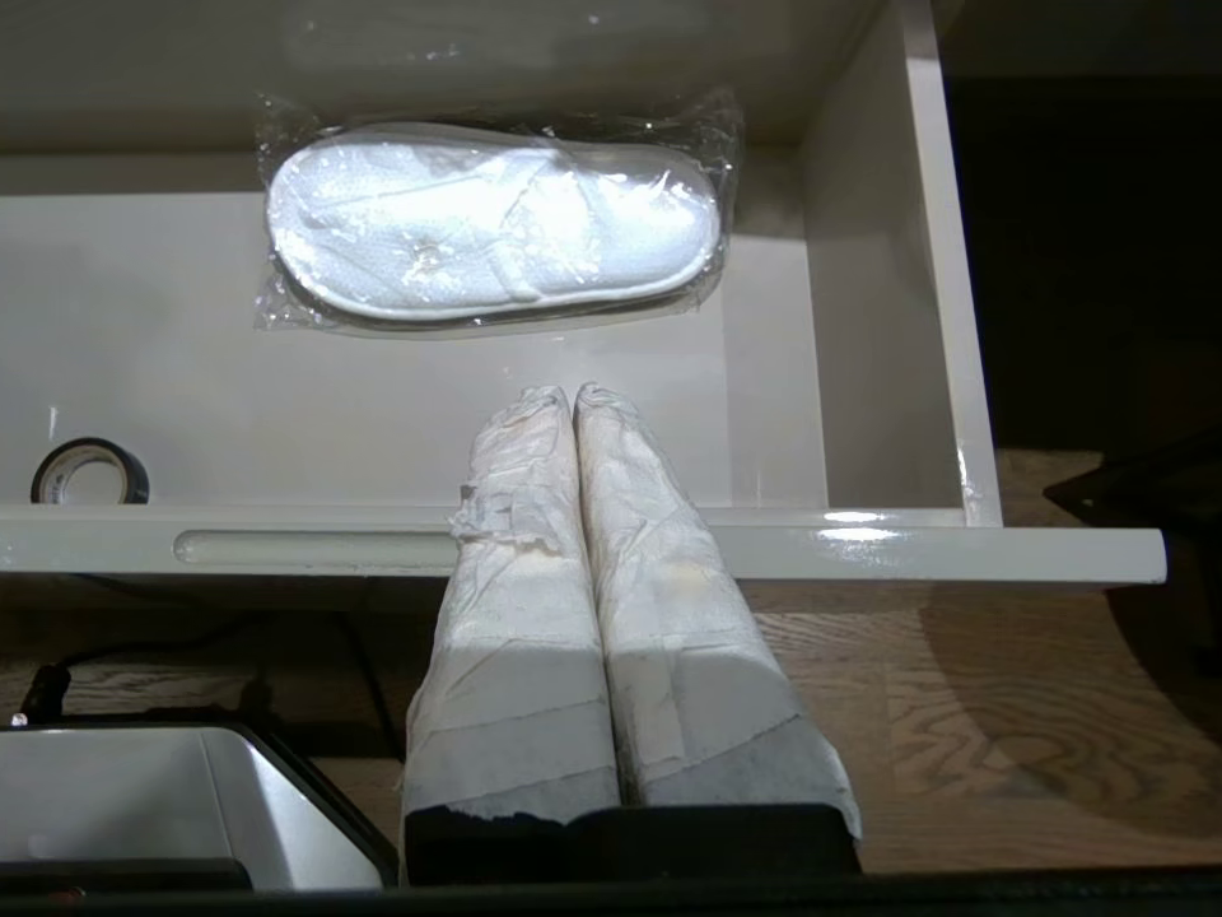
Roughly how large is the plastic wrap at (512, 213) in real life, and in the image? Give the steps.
Real size ≈ 28.5 cm
Endpoints: (266, 218), (731, 209)
Size in the image = sqrt((731 - 266)^2 + (218 - 209)^2) = 465 px
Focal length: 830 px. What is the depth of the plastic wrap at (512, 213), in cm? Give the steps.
Depth = focal length * real size / size in the image = 830 * 28.5 / 465 = 50.9 cm
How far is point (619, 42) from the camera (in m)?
0.45
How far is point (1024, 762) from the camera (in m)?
0.83
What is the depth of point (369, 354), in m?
0.52
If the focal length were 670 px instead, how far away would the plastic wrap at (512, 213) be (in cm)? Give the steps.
Depth = focal length * real size / size in the image = 670 * 28.5 / 465 = 41.1 cm
